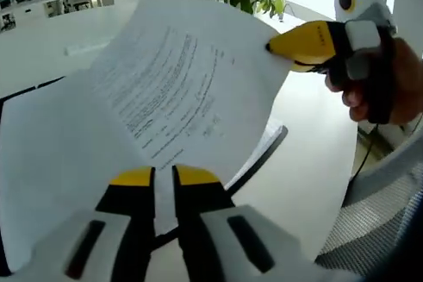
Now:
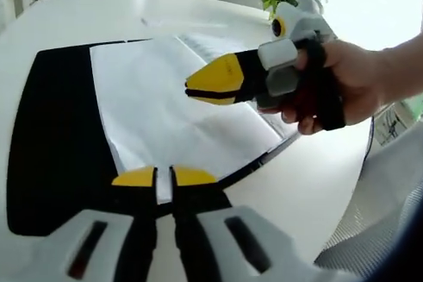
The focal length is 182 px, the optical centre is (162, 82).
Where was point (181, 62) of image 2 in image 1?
[77, 107]
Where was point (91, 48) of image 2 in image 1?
[4, 103]
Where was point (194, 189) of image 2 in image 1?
on the gripper
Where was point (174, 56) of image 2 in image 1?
[73, 99]
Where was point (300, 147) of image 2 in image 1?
hidden
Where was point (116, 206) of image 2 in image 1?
on the gripper
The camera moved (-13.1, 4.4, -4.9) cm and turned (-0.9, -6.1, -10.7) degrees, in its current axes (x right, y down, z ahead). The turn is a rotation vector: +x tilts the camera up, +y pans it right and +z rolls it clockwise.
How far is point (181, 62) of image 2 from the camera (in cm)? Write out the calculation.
In image 1: (77, 107)
Lens distortion: too large to triangulate
Depth by eye ≈ 29.9 cm
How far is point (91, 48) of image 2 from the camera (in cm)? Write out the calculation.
In image 1: (4, 103)
Lens distortion: too large to triangulate
Depth by eye ≈ 32.2 cm
